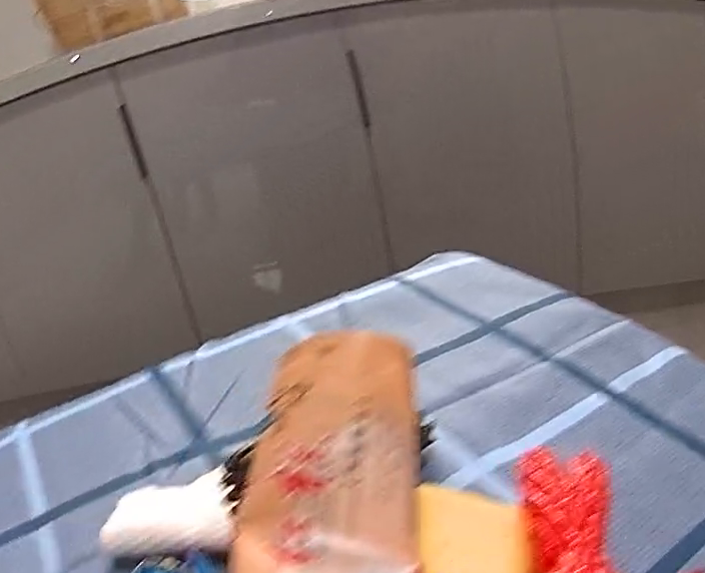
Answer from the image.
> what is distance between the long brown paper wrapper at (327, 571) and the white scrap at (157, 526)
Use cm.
around 11.1 centimeters
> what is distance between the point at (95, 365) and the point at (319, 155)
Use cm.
around 66.7 centimeters
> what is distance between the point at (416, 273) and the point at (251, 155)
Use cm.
around 71.4 centimeters
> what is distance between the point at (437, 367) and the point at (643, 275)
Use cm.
around 115.2 centimeters
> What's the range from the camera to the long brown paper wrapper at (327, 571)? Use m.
around 0.174 meters
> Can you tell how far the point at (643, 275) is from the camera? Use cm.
around 134.2 centimeters
